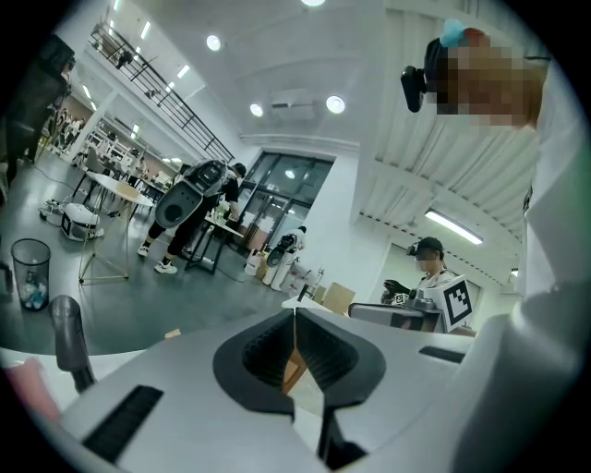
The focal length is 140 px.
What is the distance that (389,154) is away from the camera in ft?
4.95

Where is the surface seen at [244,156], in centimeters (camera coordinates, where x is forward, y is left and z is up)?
(537.4, 219.7, 357.1)

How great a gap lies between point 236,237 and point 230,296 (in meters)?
3.47

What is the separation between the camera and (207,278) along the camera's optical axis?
169.4cm

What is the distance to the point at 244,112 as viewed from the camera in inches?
162.06

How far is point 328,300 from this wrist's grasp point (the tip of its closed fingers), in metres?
3.30

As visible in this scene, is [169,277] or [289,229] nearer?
[169,277]

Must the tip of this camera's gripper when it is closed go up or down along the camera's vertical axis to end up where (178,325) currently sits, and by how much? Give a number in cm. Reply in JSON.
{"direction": "down", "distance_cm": 57.0}

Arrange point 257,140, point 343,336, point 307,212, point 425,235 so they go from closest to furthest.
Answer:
point 343,336 < point 425,235 < point 307,212 < point 257,140

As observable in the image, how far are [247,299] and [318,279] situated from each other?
1.88m

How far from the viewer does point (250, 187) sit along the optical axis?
5138mm

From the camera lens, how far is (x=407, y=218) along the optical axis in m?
2.46

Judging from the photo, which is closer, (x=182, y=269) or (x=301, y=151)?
(x=182, y=269)

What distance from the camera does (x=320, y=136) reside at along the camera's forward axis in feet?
13.04

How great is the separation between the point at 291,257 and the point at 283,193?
2.54 metres

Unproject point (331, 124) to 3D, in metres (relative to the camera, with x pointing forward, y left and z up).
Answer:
(3.488, -1.137, 3.495)

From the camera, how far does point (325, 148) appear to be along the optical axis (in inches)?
165.19

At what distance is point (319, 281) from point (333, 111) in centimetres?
452.4

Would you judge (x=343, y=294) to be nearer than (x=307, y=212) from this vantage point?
Yes

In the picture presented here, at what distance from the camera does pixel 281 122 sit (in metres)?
4.21

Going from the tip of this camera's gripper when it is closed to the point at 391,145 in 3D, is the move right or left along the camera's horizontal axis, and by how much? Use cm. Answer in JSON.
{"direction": "right", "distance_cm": 121.3}

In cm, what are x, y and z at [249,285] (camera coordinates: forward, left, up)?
(238.4, 81.1, -84.2)

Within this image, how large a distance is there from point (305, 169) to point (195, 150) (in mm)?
4106

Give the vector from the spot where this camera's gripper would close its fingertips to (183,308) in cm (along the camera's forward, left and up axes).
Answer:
(81.0, 94.8, -53.6)

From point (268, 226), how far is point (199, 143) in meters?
4.12

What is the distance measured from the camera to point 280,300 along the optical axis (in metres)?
2.42

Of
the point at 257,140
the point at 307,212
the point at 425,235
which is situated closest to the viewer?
the point at 425,235
